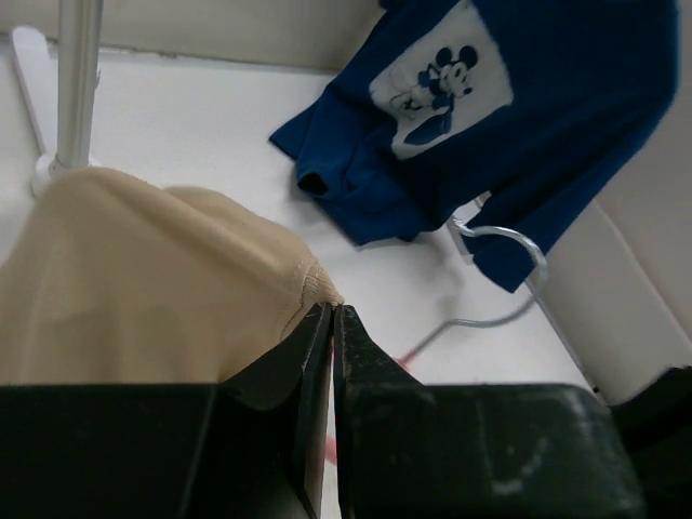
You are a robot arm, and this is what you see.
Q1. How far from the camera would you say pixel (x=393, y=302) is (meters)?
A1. Seen from the camera, pixel (x=393, y=302) lies at a depth of 0.549m.

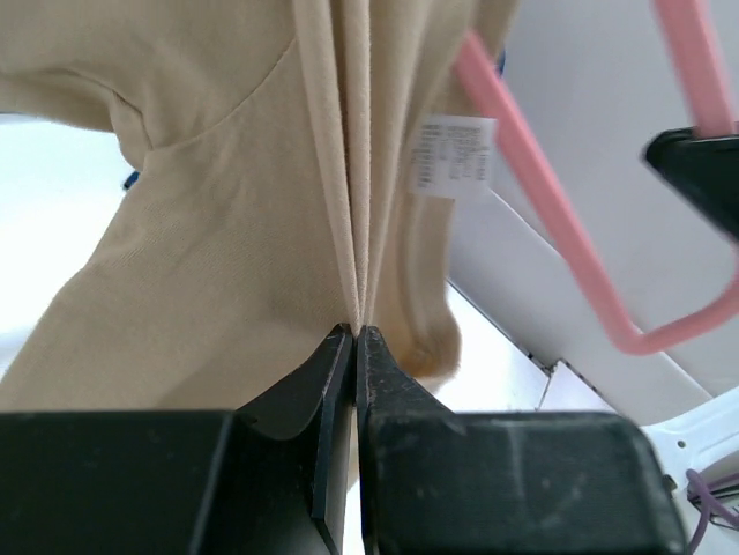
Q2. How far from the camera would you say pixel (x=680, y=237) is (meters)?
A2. Seen from the camera, pixel (x=680, y=237) lies at a depth of 0.620m.

